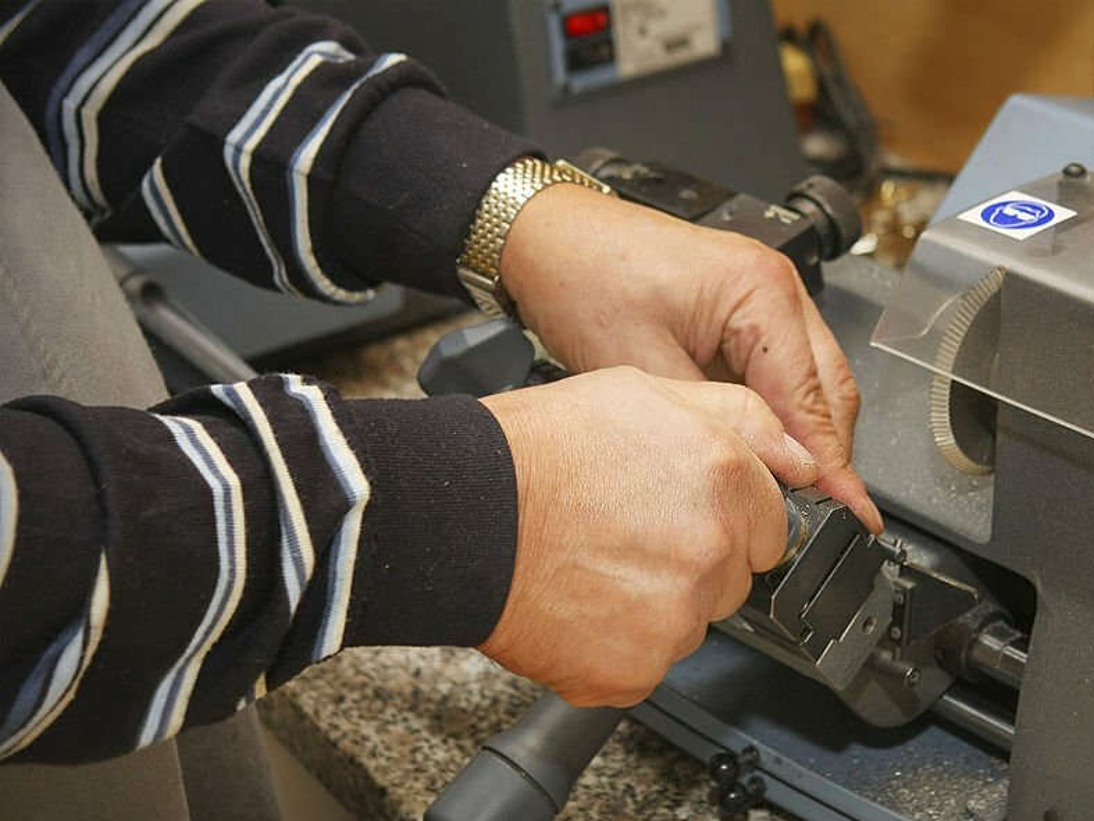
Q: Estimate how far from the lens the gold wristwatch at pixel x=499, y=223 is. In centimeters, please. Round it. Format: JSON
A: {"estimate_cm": 87}
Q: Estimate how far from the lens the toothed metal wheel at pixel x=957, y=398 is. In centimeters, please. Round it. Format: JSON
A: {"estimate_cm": 81}
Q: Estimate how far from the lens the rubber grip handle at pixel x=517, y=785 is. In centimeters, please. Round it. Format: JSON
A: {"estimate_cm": 80}
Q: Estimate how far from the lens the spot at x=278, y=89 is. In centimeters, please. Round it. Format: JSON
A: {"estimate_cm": 89}
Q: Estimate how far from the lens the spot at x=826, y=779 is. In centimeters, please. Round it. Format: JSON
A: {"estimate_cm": 85}
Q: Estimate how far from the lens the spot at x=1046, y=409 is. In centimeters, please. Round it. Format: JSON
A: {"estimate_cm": 75}
